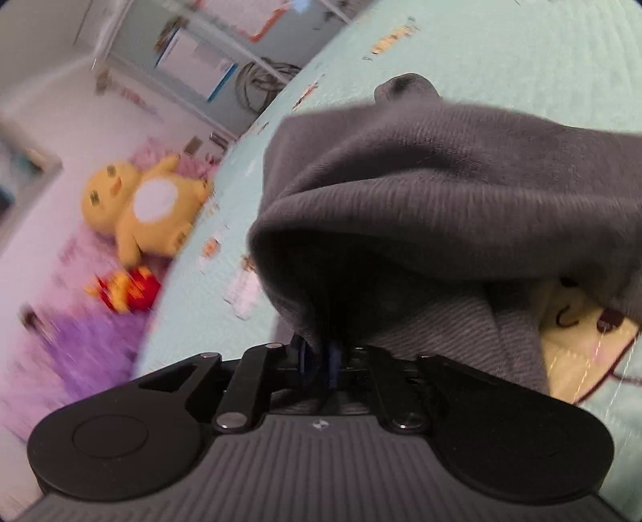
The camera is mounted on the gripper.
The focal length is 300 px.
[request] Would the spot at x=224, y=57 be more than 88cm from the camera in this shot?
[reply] Yes
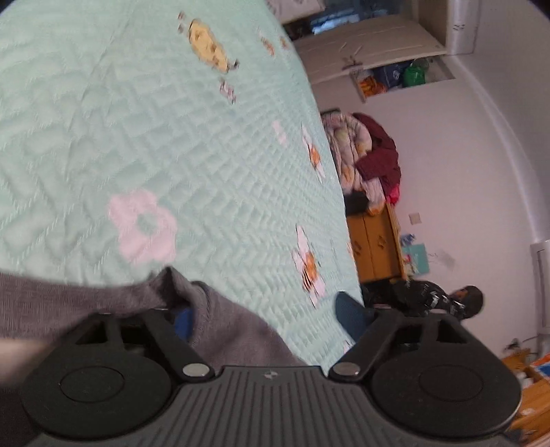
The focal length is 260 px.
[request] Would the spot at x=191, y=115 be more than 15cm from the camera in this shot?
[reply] Yes
